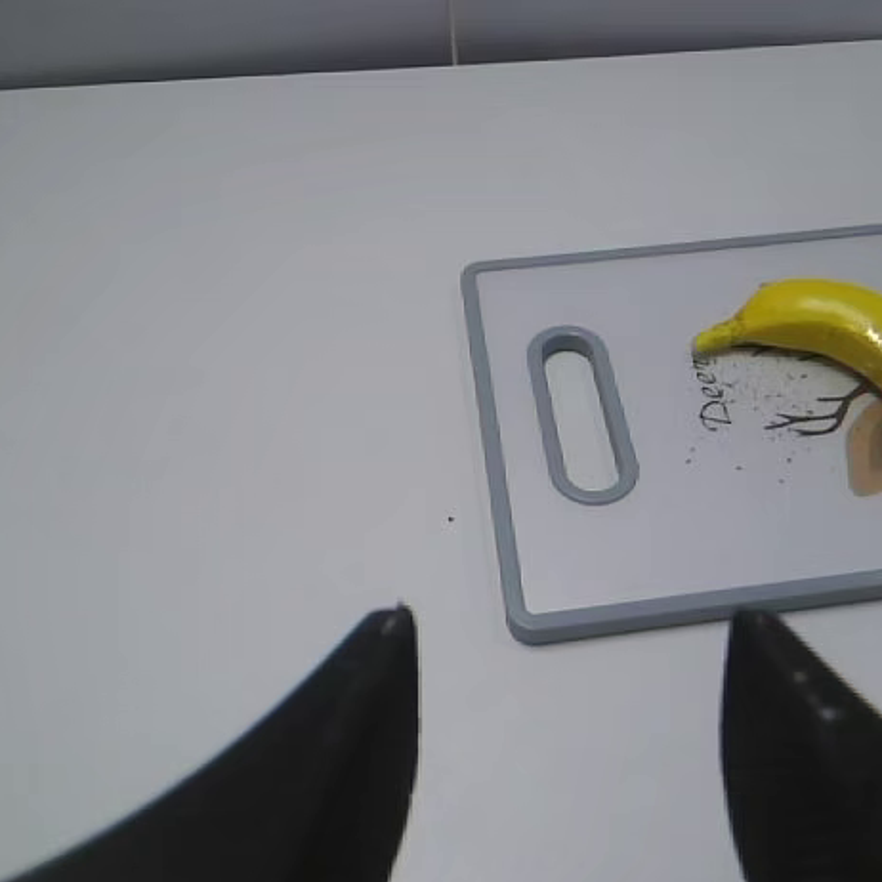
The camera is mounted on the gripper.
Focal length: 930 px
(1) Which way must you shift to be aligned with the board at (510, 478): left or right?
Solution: left
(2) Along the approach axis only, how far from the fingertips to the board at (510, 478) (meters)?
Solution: approx. 0.285 meters
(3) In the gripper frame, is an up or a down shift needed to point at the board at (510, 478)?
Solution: down
